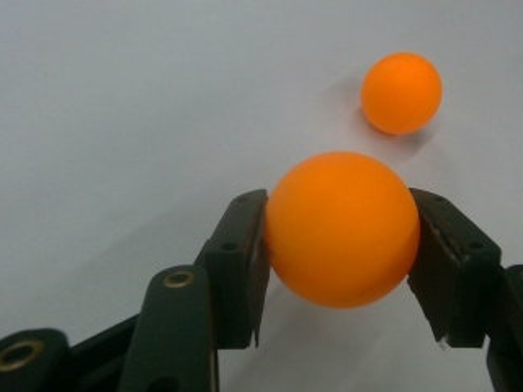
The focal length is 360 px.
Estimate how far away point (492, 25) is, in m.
0.27
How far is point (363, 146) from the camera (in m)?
0.19
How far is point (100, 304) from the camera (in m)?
0.13
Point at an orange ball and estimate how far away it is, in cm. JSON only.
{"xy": [342, 232], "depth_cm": 6.7}
